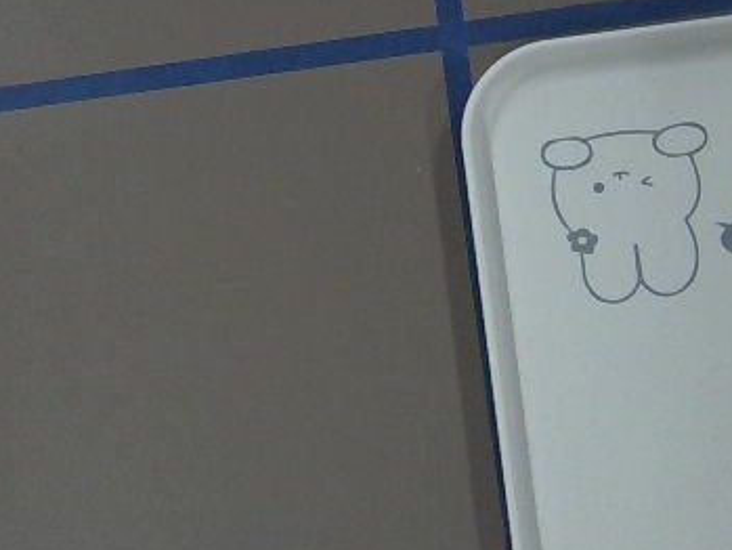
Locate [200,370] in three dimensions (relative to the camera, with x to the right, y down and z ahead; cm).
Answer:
(-6.5, 3.7, 38.2)

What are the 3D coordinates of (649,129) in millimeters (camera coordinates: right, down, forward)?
(105, -55, 369)

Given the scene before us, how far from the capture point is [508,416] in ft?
1.212

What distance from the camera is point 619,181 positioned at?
0.371m

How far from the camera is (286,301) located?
0.380 m

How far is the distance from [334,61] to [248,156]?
0.164 ft

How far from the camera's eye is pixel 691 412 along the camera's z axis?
374 millimetres

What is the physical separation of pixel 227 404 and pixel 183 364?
23 millimetres

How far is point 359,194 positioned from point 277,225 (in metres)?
0.034

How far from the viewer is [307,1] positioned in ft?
1.226

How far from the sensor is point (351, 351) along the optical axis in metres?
0.380

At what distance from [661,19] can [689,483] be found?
172mm

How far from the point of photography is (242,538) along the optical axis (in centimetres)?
38.5

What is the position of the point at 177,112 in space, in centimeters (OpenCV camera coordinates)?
(-7.5, -6.4, 37.8)

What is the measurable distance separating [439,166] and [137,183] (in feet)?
0.391

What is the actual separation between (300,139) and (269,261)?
0.049m

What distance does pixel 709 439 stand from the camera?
37.4 cm

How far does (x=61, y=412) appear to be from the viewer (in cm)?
38.5
